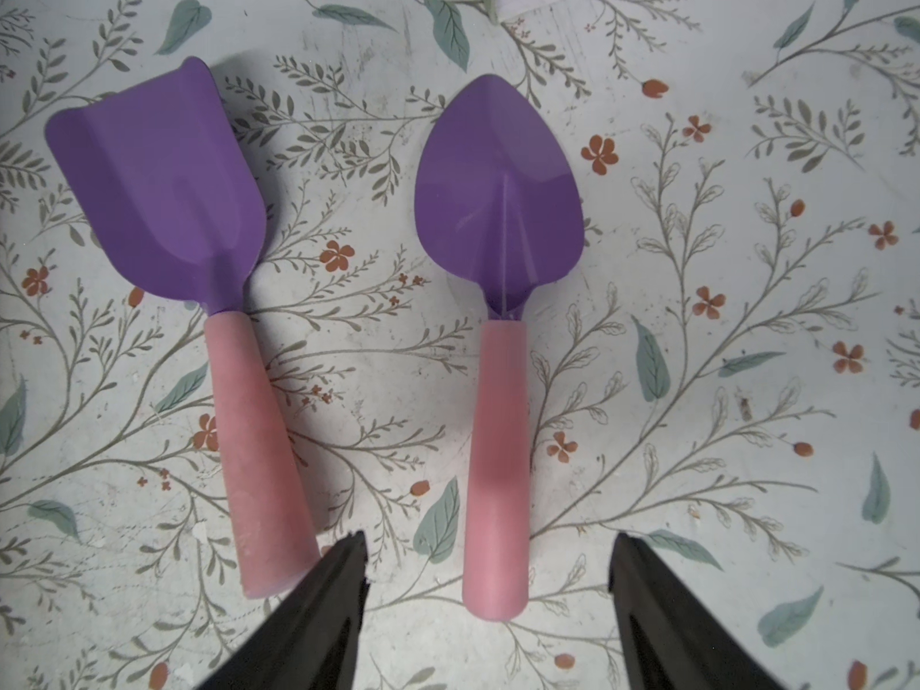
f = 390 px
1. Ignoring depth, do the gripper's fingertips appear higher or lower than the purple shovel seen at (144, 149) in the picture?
lower
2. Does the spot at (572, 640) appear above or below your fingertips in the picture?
below
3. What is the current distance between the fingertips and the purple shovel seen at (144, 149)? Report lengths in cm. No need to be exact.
roughly 21 cm
